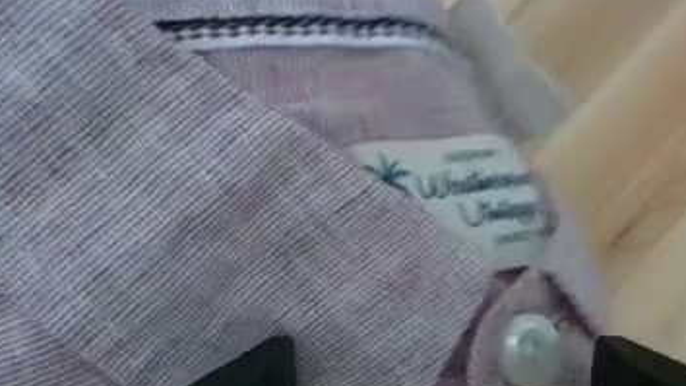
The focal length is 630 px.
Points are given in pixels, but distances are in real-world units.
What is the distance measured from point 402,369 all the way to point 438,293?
14 mm

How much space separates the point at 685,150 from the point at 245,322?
144 mm

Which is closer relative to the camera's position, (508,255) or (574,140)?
(508,255)

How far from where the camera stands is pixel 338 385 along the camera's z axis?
0.350 ft

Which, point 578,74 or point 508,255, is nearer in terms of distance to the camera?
point 508,255

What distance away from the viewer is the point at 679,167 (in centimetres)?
18.0

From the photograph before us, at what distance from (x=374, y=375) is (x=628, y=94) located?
0.127 meters

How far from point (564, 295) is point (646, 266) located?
0.073 meters

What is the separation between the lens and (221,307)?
10.8cm

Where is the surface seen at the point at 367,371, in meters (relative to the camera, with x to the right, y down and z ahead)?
(0.004, 0.031, 0.106)

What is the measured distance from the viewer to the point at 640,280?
0.172 meters

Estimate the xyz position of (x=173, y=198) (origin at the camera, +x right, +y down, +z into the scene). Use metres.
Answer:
(-0.028, 0.001, 0.106)

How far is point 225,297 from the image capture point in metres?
0.108

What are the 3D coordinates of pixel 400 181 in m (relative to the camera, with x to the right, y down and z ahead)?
(0.010, -0.002, 0.111)

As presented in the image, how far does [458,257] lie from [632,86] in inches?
4.31

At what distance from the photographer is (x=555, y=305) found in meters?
0.116

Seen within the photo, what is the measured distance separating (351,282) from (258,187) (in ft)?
0.073

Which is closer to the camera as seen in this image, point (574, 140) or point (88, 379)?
point (88, 379)

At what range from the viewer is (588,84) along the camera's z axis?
18.3 cm

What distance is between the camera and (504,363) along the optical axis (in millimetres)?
109

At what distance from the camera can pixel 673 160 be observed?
0.181 meters
